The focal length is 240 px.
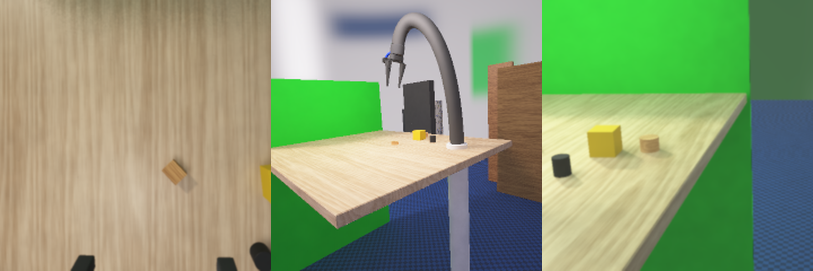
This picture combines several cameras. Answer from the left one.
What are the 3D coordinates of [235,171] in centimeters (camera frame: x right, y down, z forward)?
(17.2, 6.3, 39.3)

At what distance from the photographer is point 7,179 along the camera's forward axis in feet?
1.630

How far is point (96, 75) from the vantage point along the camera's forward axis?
0.451m

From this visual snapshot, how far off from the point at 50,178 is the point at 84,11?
31.2 centimetres

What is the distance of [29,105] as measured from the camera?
484 mm

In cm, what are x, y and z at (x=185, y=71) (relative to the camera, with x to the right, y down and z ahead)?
(8.8, -11.2, 41.2)

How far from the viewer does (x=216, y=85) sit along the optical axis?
1.310 feet

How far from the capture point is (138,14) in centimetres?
43.1

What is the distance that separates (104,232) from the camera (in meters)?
0.452

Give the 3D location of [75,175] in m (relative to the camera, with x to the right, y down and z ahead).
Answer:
(-0.107, 0.074, 0.464)

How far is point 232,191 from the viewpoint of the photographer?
0.395 m

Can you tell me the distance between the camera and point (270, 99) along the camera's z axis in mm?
378

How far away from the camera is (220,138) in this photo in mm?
399
